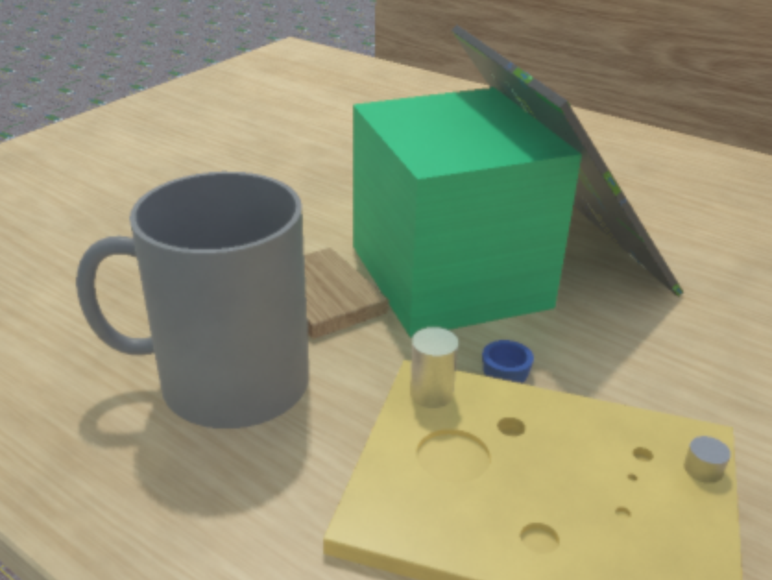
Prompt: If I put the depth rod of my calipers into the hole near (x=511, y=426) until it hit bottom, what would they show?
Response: 0.009 m

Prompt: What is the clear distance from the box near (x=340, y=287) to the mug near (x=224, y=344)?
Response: 0.014 m

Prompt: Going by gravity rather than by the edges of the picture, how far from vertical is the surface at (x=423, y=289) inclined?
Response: 0 deg

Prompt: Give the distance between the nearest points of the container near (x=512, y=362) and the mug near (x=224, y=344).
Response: 0.103 m

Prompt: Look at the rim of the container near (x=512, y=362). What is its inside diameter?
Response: 0.023 m

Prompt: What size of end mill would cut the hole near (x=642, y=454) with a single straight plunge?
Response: 0.010 m

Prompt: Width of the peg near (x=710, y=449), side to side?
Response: 0.019 m

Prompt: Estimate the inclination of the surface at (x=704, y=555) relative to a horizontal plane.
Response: 0 deg

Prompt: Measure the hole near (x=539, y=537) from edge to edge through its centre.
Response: 0.018 m

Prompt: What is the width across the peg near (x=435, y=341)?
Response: 0.025 m

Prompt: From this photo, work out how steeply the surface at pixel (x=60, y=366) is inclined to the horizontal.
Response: 0 deg

